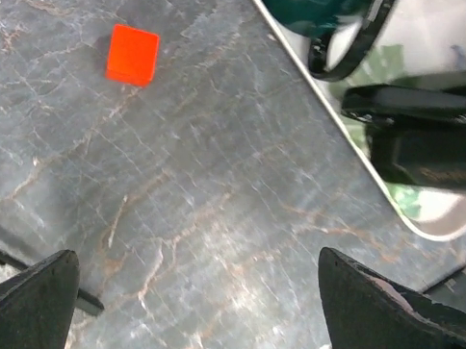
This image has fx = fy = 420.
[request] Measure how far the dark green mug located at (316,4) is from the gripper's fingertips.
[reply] About 17.2 cm.
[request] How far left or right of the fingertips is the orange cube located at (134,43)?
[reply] 3.4 cm left, more or less.
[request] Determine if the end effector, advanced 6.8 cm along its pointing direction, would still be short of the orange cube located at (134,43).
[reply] Yes
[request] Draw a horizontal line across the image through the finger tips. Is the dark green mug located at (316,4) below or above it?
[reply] The dark green mug located at (316,4) appears above the finger tips in the image.
